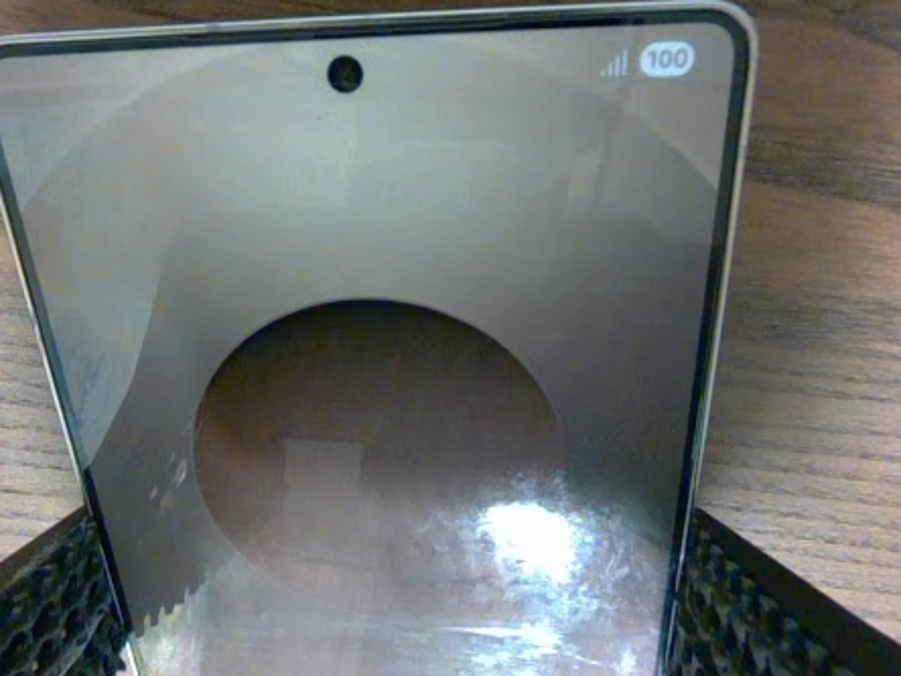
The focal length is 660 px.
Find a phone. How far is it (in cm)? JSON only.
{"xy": [372, 220], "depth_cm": 7.4}
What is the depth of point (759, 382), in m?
0.09
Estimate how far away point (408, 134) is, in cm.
7.0
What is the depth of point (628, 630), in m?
0.09
